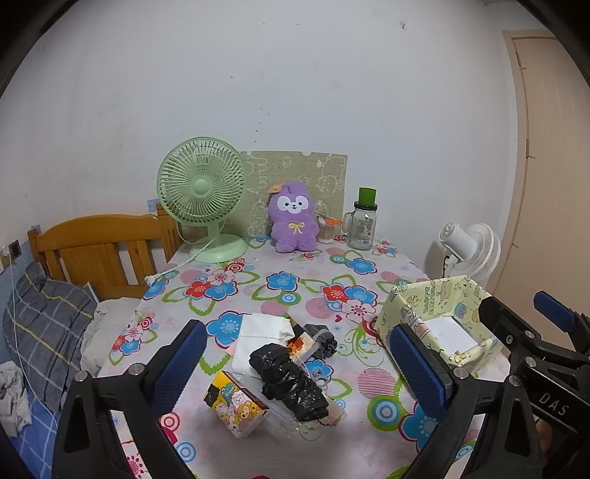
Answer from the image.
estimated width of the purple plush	13.3 centimetres
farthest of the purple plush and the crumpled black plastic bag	The purple plush
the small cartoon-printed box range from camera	20.4 centimetres
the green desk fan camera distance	44.9 centimetres
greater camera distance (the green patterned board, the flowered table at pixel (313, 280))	The green patterned board
